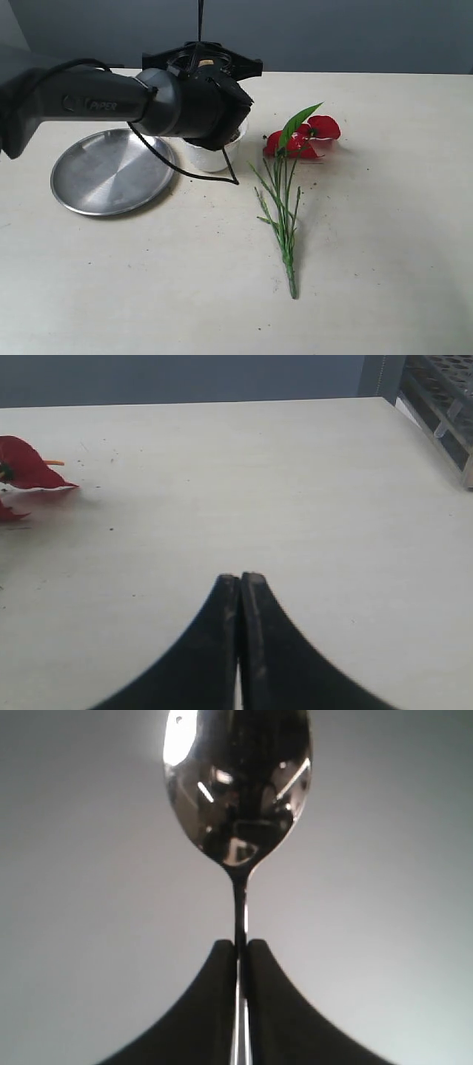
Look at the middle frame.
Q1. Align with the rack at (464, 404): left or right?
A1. right

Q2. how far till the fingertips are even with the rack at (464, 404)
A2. roughly 36.2 cm

